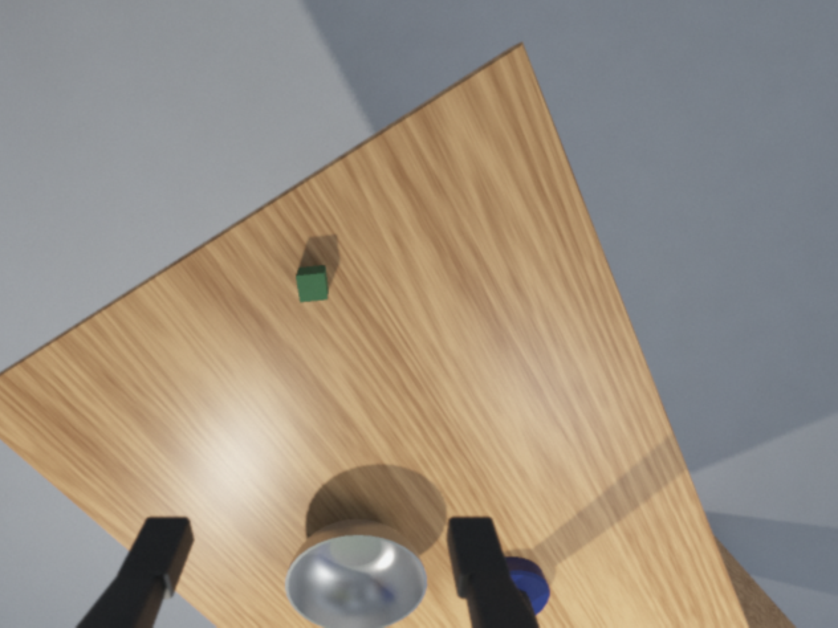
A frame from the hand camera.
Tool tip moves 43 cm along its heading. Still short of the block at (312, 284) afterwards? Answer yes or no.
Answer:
No.
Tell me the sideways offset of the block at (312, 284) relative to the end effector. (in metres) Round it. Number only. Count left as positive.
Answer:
+0.03
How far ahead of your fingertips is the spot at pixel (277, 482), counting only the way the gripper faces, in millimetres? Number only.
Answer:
259
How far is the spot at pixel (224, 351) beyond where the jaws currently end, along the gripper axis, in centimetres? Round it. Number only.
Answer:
26
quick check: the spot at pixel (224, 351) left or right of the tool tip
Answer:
left
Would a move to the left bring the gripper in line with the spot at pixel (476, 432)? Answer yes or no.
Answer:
No.
